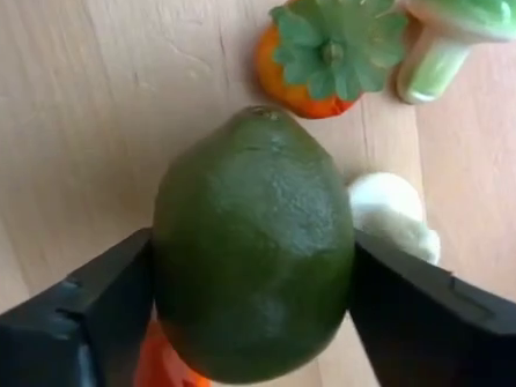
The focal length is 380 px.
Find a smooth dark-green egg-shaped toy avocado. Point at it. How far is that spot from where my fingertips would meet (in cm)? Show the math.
Where the fingertips would meet: at (249, 244), depth ≈ 10.9 cm
Smooth dark-green egg-shaped toy avocado: at (251, 243), depth ≈ 7.7 cm
Ahead = object depth - fingertip depth = 7.7 - 10.9 = -3.2 cm
Right of the fingertips ≈ -0.3 cm
Down from the fingertips ≈ -0.6 cm
Straight-line distance = √(ahead² + right² + down²) = √((-3.2)² + (-0.3)² + (-0.6)²) = 3.3 cm
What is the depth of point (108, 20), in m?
0.113
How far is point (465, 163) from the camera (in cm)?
13.0
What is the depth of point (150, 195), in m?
0.126
